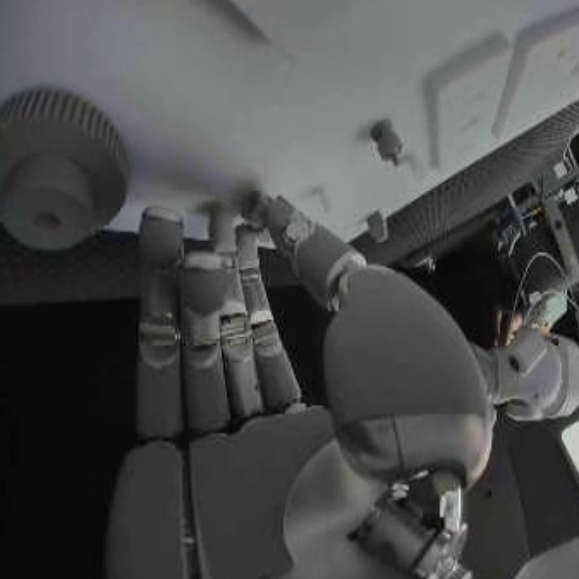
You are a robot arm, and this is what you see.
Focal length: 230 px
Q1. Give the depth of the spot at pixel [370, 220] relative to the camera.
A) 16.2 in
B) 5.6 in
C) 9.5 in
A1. C

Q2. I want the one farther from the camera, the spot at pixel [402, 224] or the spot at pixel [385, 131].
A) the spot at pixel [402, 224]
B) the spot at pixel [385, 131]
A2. A

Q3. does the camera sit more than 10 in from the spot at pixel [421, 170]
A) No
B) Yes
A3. A

